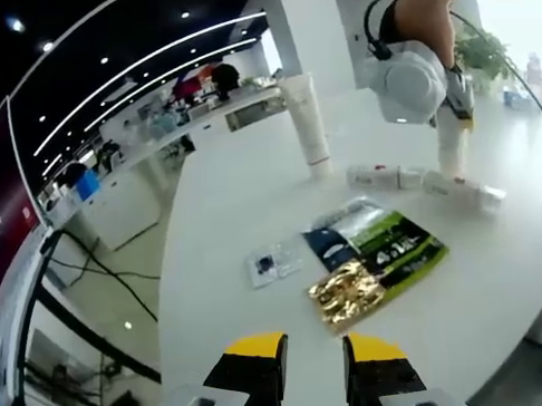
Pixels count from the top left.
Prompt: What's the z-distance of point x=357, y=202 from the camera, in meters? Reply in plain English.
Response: From the lens, point x=357, y=202 is about 0.318 meters away.

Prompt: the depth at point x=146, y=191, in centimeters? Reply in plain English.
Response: Point x=146, y=191 lies at roughly 246.5 centimeters from the camera.

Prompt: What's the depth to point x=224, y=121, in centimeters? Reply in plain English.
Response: The depth of point x=224, y=121 is 227.3 centimeters.

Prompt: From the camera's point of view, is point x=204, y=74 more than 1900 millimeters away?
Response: yes

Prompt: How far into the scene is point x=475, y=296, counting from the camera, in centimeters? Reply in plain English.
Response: In camera coordinates, point x=475, y=296 has a depth of 14.2 centimeters.

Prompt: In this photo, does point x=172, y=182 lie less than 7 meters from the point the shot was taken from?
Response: yes

